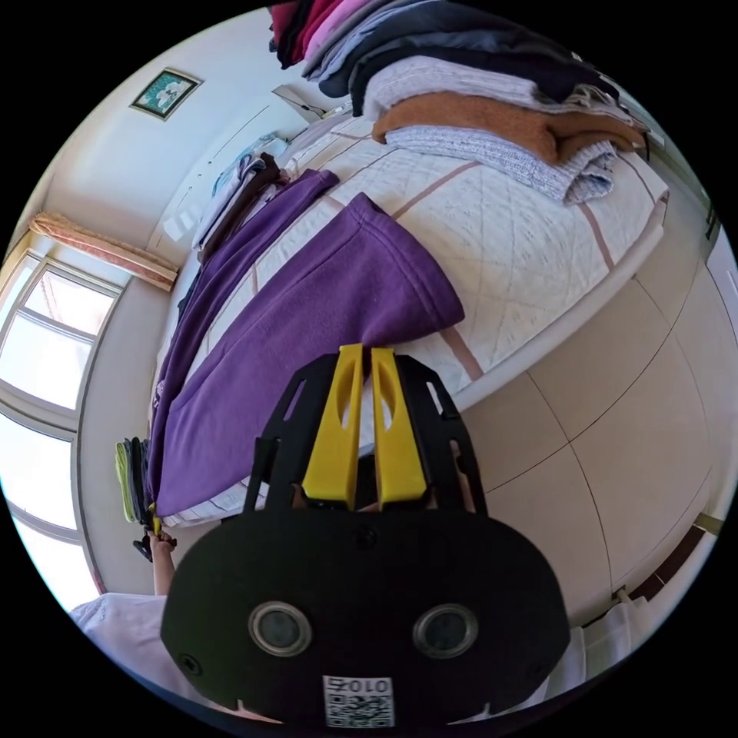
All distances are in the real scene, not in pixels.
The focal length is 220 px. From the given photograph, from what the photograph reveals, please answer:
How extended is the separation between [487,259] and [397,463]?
0.16 metres

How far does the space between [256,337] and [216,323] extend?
24.2 cm

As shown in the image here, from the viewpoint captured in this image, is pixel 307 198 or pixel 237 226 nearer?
pixel 307 198

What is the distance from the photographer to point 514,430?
0.56 meters

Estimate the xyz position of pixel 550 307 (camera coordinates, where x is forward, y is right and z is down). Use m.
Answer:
(0.137, 0.153, -0.058)

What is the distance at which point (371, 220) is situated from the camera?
17.4cm

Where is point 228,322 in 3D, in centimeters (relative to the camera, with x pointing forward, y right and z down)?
(33.7, -25.3, -10.0)

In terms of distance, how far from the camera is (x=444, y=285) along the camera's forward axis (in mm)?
137

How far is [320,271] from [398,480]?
20.3cm

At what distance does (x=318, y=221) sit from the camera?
26.0 centimetres

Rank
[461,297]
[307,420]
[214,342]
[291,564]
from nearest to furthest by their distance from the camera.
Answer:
[291,564], [307,420], [461,297], [214,342]

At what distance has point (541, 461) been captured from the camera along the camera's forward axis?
1.621 feet

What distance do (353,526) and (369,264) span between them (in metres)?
0.18

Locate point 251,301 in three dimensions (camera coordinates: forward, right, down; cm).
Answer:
(26.1, -16.0, -10.4)

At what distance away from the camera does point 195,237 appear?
0.36 metres

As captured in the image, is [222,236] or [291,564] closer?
[291,564]

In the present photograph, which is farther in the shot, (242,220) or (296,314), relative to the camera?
(242,220)

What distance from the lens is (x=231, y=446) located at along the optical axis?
255mm

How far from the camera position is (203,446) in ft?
0.97

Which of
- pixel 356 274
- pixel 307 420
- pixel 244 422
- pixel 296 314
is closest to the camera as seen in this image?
pixel 307 420

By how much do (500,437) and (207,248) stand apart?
96.7cm

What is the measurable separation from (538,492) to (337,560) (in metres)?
0.74

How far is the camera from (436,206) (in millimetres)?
160
